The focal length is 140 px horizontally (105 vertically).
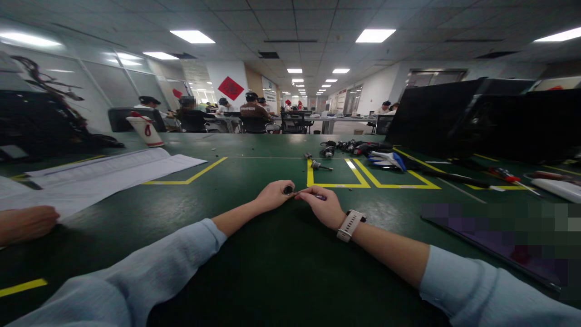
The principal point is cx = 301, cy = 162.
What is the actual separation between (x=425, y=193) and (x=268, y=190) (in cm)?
44.7

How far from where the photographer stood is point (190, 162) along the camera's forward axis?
2.002ft

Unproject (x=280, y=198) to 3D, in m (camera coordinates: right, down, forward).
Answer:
(-0.048, 0.111, 0.328)

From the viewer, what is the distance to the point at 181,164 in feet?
1.93

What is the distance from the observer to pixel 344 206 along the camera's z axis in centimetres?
35.1

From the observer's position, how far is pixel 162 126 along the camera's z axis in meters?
2.16

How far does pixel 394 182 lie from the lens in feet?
1.52

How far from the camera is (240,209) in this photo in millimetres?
277

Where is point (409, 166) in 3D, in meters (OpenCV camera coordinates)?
(0.452, 0.023, 0.587)

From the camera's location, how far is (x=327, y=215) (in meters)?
0.25

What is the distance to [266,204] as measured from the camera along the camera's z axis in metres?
0.30

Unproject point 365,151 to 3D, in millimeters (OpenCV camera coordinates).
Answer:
(339, -75, 735)

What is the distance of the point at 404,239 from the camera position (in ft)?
0.68
